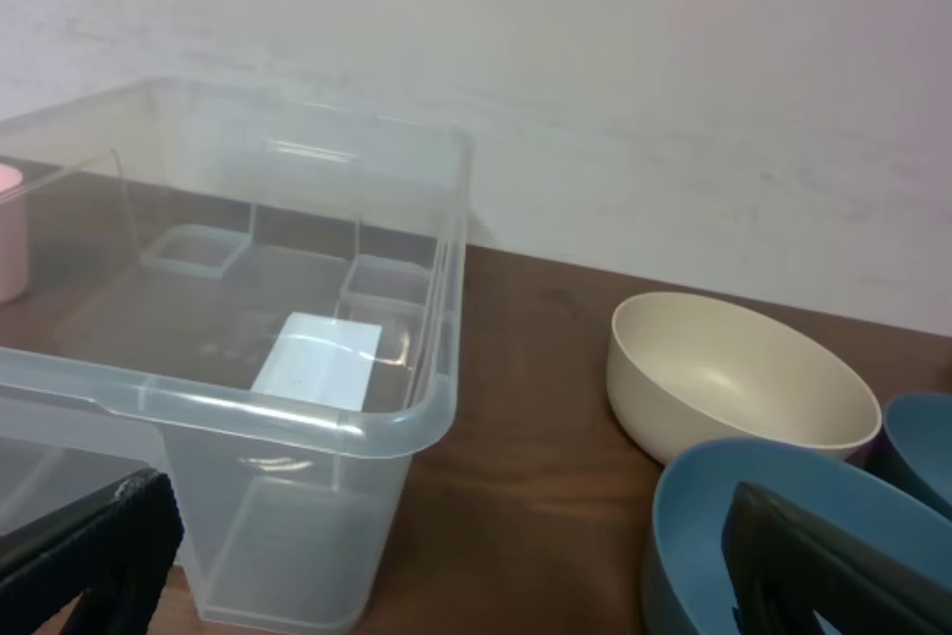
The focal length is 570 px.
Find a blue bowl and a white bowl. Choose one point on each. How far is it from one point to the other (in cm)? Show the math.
Blue bowl: at (838, 493), depth ≈ 29.0 cm
White bowl: at (720, 376), depth ≈ 45.0 cm
Gap across the image ≈ 4.6 cm
Depth gap = 45.0 − 29.0 = 16.0 cm
Distance = √(gap across the image² + depth gap²) = √(4.6² + 16.0²) = 16.6 cm
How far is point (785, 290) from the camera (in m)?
0.623
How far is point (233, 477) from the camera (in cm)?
18.0
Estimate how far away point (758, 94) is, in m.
0.529
